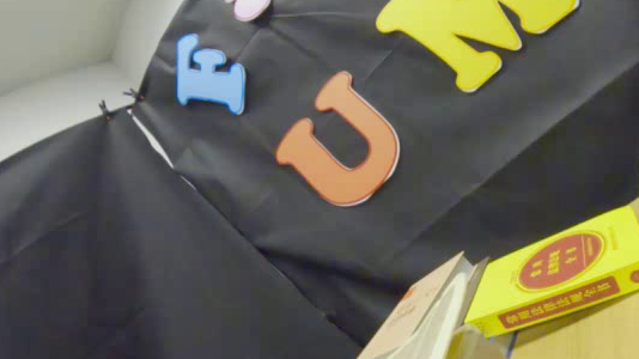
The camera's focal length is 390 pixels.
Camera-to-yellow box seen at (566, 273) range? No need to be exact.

about 405 mm

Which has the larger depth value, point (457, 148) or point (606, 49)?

point (457, 148)

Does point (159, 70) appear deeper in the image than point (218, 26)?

yes

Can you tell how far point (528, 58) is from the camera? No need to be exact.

about 674 mm

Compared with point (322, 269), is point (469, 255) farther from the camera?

no

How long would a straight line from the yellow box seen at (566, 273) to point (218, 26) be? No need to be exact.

about 1179 mm

